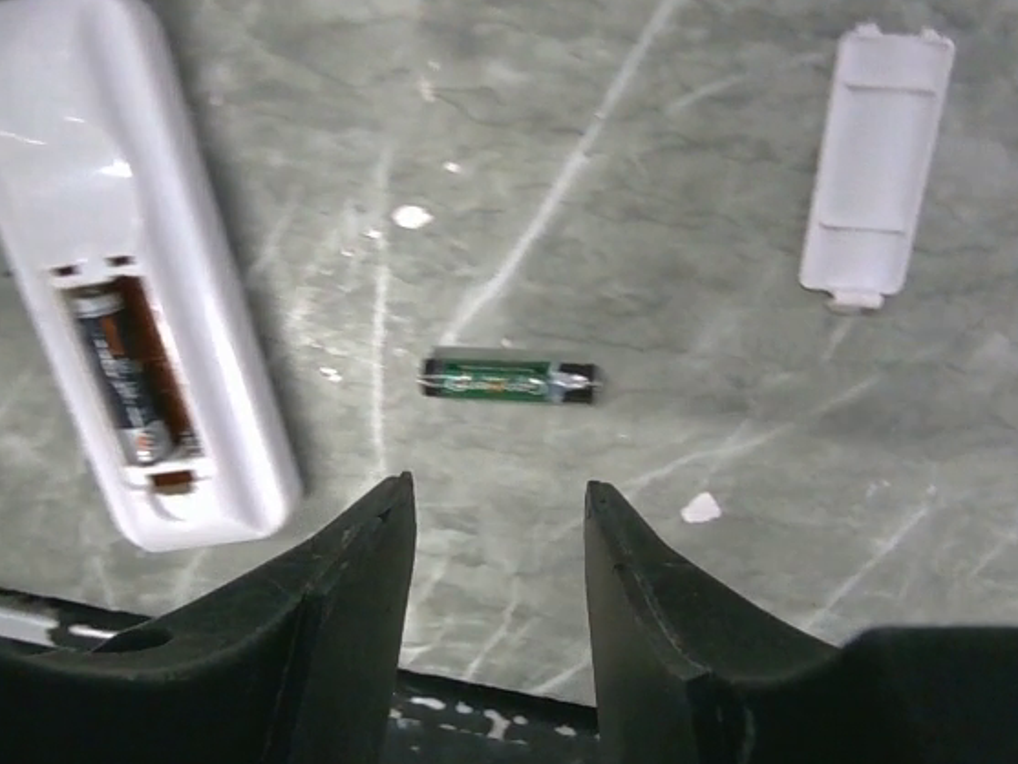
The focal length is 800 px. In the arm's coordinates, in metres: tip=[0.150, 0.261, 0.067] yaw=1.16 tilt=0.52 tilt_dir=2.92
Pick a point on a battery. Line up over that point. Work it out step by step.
Battery: at (99, 309)
Where the gripper would land: (524, 403)
Offset right in the image ≈ -0.096 m
Offset up in the image ≈ 0.026 m
Image right, in the arm's axes = (cos(yaw), sin(yaw)) = (cos(1.16), sin(1.16)) = (0.399, 0.917)
Image up, in the arm's axes = (-sin(yaw), cos(yaw)) = (-0.917, 0.399)
Move = offset right · image right + offset up · image up = -0.096 · (0.399, 0.917) + 0.026 · (-0.917, 0.399) = (-0.062, -0.078) m
Target = tip + move = (0.150, 0.261) + (-0.062, -0.078) = (0.088, 0.183) m
Length of the move = √((-0.062)² + (-0.078)²) = 0.100 m
Already lined up (within 0.02 m)? 0.100 ≥ 0.02, so no
